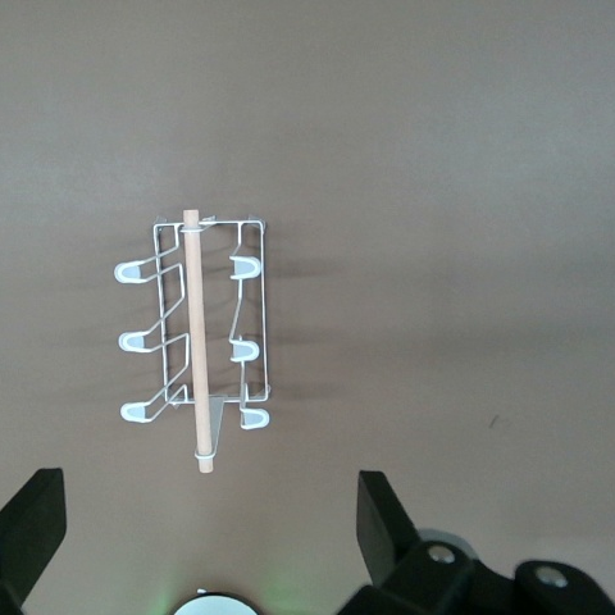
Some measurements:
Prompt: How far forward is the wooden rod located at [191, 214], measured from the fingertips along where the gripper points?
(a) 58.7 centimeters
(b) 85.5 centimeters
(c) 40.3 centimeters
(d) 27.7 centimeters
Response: (d)

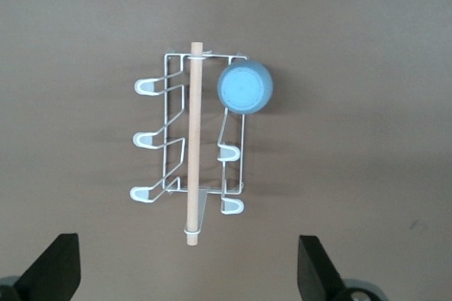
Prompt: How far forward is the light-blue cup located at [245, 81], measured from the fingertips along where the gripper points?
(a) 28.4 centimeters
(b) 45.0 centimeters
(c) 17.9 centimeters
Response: (a)

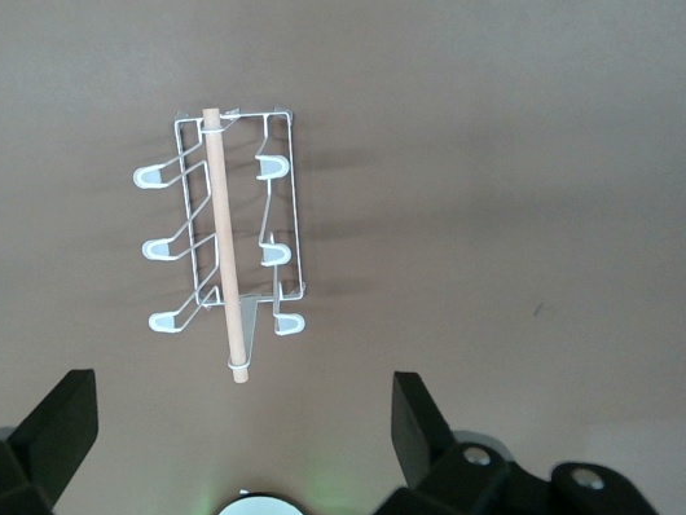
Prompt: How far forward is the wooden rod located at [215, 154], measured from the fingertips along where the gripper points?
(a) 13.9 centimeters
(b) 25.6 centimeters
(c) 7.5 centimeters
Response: (b)

